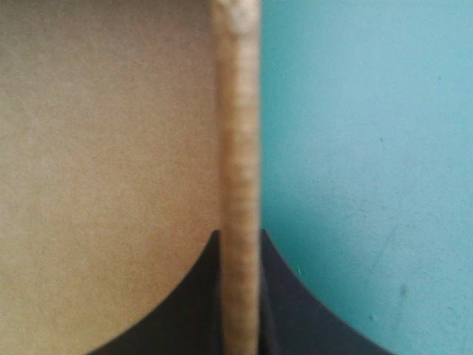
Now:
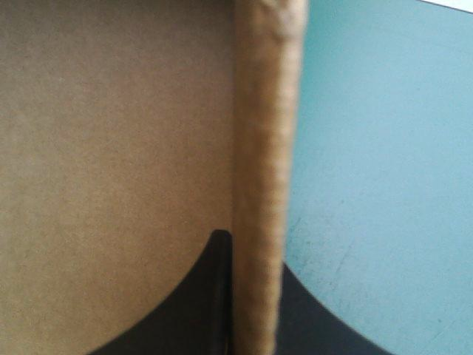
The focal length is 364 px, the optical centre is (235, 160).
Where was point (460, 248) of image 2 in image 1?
[301, 160]
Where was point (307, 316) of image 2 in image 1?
on the gripper
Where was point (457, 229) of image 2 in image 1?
[299, 147]
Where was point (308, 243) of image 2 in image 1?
hidden
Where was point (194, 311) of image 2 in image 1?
on the gripper
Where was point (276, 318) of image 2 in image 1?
on the gripper
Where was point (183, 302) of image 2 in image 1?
on the gripper
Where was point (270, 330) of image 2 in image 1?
on the gripper
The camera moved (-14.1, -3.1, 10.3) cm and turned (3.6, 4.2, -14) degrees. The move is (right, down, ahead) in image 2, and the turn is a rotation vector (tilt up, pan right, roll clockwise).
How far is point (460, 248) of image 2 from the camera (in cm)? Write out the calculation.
Match in image 1: (301, 160)
Lens distortion: small
Corrected for the turn = (301, 160) rotated by (-3.6, -4.2, 14) degrees = (269, 195)
Parallax in x = 269 - 460 = -191 px
Pixels from centre = 269 - 235 = 34 px
Depth = (focal length * move right - pixels from centre * move ahead) / parallax = (364 * (-14.1) - 34 * 10.3) / (-191) = (-5132.4 - 350.2) / (-191) = -5482.6 / (-191) = 28.7 cm
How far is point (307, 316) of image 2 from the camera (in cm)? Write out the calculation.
Match in image 1: it moves with the camera, so can't triangulate
Estimated depth: about 7.2 cm
